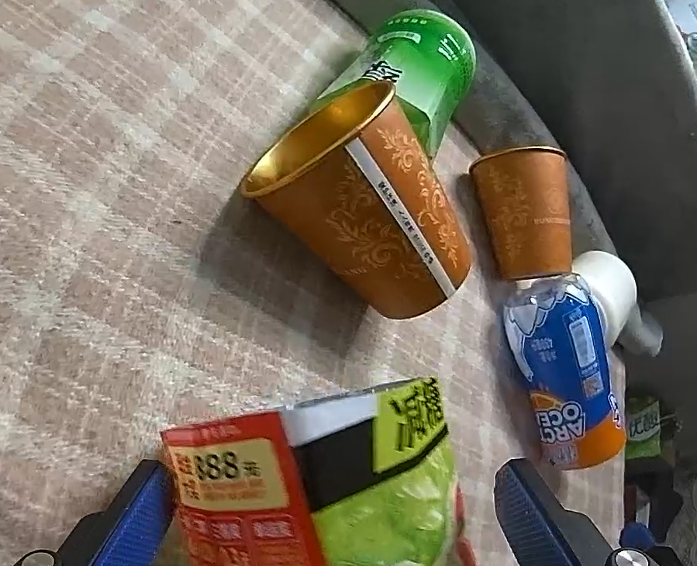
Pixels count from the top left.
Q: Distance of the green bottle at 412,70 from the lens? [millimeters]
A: Around 207 mm
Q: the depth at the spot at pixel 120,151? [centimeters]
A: Around 15.3 cm
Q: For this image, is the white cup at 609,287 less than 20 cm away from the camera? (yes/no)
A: No
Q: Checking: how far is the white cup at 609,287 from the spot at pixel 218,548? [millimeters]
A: Around 323 mm
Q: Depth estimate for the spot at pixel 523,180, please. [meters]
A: Around 0.288 m
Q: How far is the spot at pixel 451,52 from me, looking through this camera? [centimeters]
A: Around 23.5 cm
